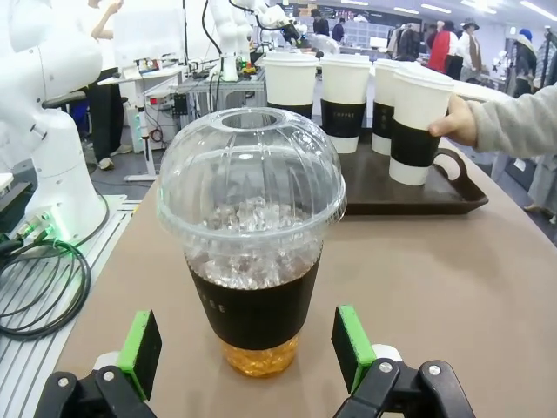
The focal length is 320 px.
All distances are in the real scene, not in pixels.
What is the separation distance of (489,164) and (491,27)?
4.824m

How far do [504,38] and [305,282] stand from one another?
264.16 inches

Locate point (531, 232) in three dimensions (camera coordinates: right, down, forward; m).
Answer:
(0.372, 0.022, 0.358)

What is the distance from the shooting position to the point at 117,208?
0.645m

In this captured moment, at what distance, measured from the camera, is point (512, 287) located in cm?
27.4

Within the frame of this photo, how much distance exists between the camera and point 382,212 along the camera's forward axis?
1.273 ft

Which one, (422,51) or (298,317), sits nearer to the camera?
(298,317)

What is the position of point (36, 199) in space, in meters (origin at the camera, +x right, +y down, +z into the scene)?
(-0.491, -0.035, 0.502)

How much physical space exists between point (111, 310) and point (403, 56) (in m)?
6.962

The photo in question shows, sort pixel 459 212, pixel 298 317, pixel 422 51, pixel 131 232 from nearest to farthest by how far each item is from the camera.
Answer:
pixel 298 317 → pixel 131 232 → pixel 459 212 → pixel 422 51

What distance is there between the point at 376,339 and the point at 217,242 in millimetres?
184

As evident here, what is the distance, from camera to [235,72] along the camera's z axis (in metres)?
1.972

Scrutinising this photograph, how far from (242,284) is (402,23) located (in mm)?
6864

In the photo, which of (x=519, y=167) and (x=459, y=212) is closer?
(x=459, y=212)

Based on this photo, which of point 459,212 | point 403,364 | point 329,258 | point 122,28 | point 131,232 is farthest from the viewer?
point 122,28

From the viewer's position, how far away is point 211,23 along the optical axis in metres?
1.997

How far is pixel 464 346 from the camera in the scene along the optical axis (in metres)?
0.224

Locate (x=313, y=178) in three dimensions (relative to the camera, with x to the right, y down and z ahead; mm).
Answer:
(15, -16, 133)

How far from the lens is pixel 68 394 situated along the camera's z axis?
7.7cm

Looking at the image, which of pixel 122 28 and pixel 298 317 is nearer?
pixel 298 317

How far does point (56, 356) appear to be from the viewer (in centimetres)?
34.2

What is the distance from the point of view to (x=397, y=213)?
390 mm

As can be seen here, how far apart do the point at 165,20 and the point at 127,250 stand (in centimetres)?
212.3
